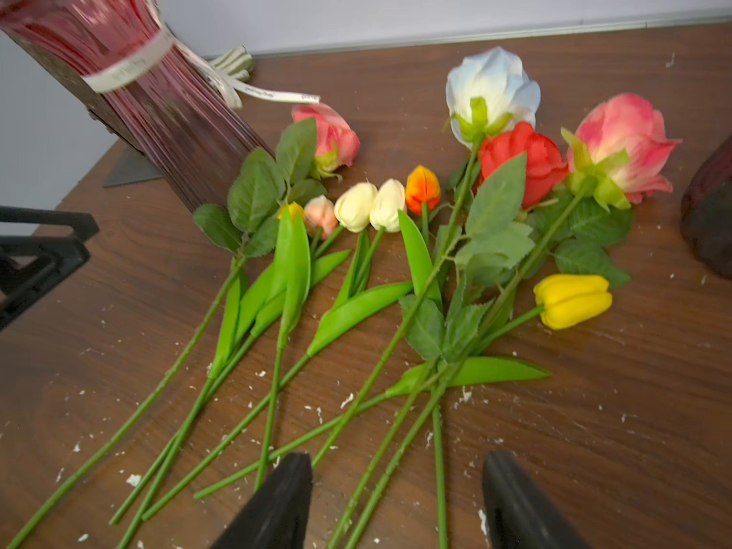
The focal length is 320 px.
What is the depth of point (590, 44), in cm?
36.7
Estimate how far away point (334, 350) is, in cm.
27.3
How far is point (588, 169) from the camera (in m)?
0.24
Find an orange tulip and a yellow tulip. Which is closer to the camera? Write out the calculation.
Orange tulip: pixel (423, 189), depth ≈ 28.7 cm
Yellow tulip: pixel (573, 297), depth ≈ 20.9 cm
Compare the depths: 20.9 < 28.7
Answer: yellow tulip
